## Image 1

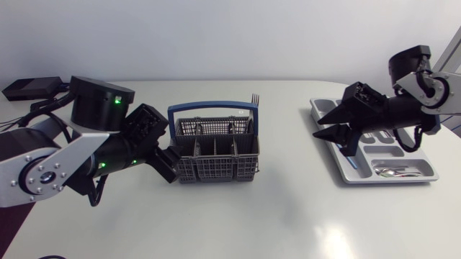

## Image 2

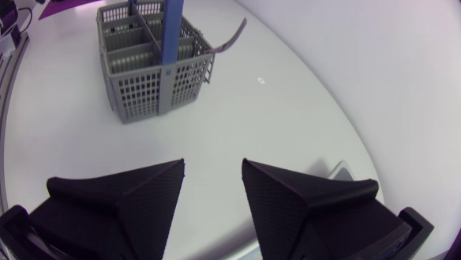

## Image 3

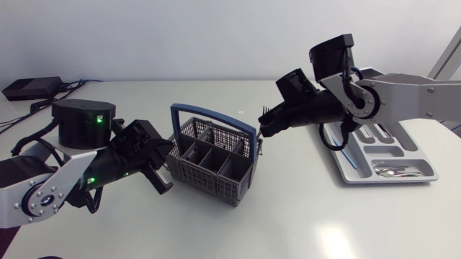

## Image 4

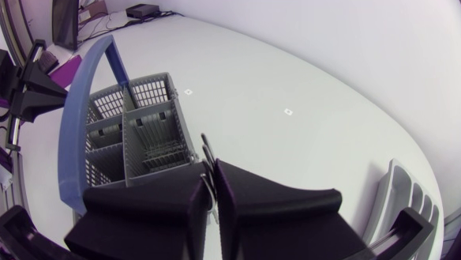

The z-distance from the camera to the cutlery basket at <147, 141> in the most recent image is ten inches.
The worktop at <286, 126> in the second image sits fifteen inches from the camera.
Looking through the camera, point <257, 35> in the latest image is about twenty-four inches away.
